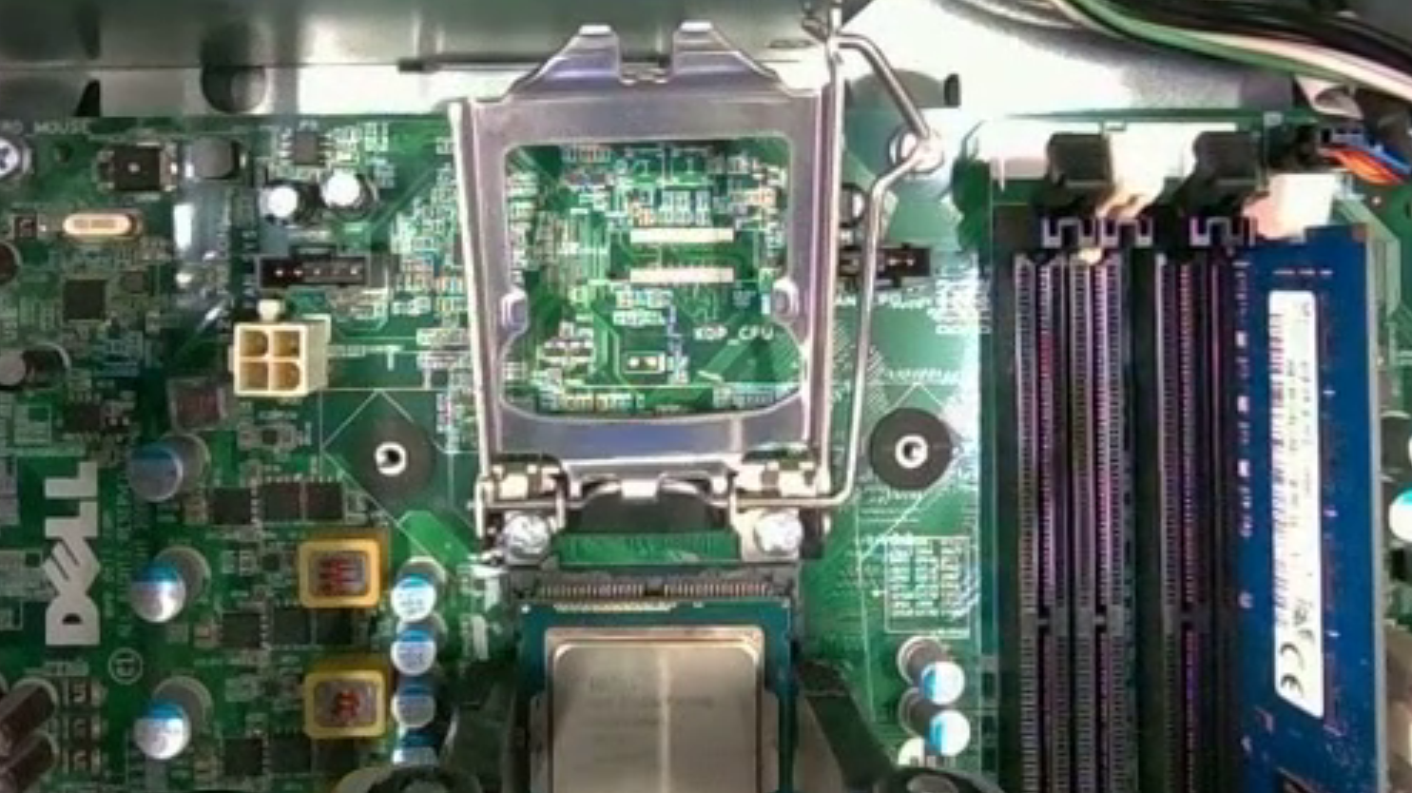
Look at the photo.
Comparing how far the motherboard and the silver load plate are from the camera, the farther is the motherboard.
Width-wise, the silver load plate comes in at 49 millimeters.
The estimated distance from the open socket near x=657, y=586 to the motherboard near x=109, y=415 is 83 millimeters.
